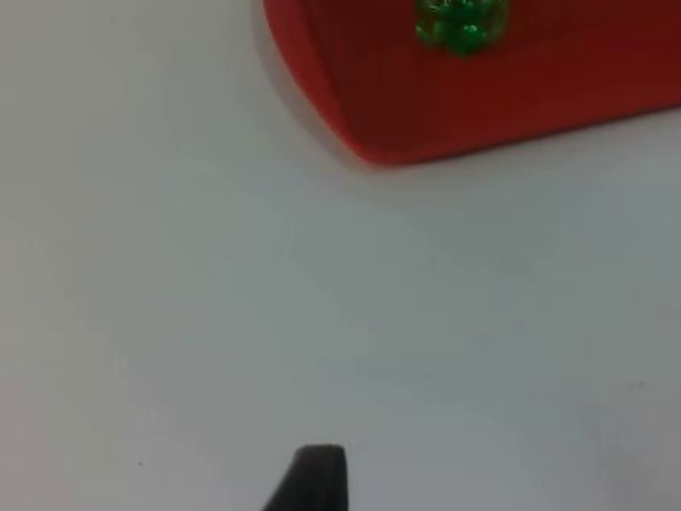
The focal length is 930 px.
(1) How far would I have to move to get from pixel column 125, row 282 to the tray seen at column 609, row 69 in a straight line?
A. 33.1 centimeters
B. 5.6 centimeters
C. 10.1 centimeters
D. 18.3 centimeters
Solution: A. 33.1 centimeters
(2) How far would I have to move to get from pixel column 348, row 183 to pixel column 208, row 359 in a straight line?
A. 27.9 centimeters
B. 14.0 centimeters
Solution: B. 14.0 centimeters
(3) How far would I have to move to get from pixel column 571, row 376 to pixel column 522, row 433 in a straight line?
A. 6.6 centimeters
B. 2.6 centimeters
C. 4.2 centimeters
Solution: C. 4.2 centimeters
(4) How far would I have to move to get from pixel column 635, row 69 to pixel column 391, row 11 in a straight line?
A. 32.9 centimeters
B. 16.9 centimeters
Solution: B. 16.9 centimeters
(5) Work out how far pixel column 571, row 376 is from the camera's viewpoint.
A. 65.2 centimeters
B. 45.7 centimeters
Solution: B. 45.7 centimeters
